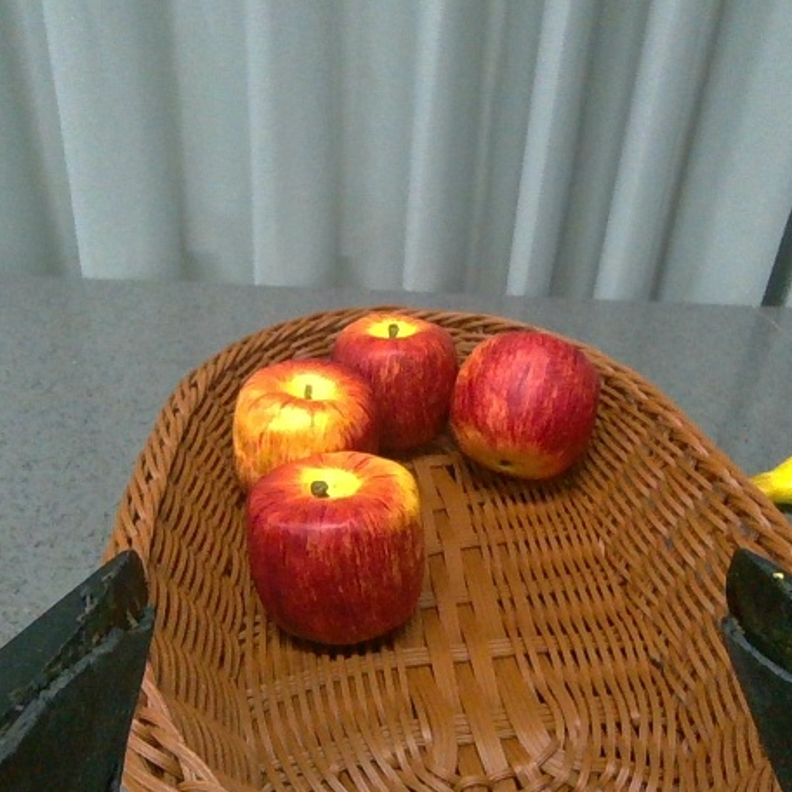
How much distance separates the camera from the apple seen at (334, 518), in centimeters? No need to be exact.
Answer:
That's 24 cm.
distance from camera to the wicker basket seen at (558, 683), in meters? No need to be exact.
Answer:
The wicker basket seen at (558, 683) sits about 0.25 m away.
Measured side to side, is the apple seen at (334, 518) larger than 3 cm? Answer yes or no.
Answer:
yes
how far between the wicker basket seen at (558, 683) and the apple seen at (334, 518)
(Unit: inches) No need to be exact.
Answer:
Just about 4 in.
